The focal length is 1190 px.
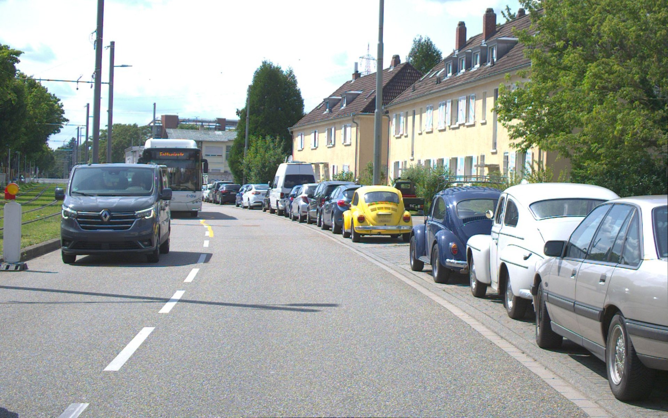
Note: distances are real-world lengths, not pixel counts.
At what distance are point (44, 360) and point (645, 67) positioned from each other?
88.5 ft

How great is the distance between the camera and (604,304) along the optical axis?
8.66 metres

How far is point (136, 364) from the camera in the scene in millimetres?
10181

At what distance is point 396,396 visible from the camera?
8.70 m

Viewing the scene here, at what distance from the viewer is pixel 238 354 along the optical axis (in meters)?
10.8

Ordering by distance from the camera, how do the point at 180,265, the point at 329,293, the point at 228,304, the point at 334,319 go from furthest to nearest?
the point at 180,265, the point at 329,293, the point at 228,304, the point at 334,319

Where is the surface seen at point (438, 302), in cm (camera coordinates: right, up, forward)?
(138, -126, 1542)

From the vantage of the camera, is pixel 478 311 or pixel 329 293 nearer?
pixel 478 311

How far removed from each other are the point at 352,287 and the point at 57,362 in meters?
7.92

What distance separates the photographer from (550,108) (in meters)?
37.5

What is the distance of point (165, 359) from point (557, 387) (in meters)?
3.50

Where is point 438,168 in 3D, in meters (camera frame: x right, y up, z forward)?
(5.05, 1.69, 56.19)

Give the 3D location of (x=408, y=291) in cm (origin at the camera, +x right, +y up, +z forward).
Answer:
(110, -124, 1707)

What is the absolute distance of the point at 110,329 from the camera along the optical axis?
12.7 metres

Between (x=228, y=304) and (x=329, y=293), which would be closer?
(x=228, y=304)

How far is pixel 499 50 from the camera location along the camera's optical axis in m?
57.7

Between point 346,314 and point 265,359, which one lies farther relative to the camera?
point 346,314

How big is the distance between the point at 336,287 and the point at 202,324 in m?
4.86

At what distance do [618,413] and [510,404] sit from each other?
78cm

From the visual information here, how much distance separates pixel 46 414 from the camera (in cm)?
793

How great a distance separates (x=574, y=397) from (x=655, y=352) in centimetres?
117

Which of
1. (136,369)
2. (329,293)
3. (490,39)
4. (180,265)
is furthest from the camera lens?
(490,39)

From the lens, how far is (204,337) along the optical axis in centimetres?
1198
